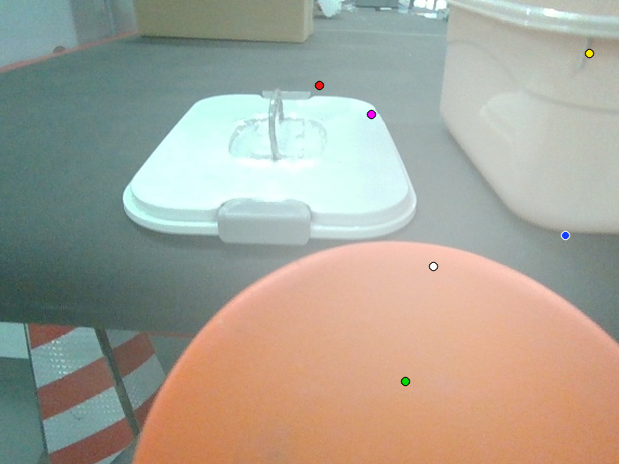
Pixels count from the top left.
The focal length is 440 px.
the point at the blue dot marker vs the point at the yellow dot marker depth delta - 0.090 m
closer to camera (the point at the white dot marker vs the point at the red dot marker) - the point at the white dot marker
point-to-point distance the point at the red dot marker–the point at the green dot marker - 0.741 m
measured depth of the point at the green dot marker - 0.065 m
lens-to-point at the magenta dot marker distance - 0.529 m
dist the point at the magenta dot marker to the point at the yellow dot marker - 0.301 m
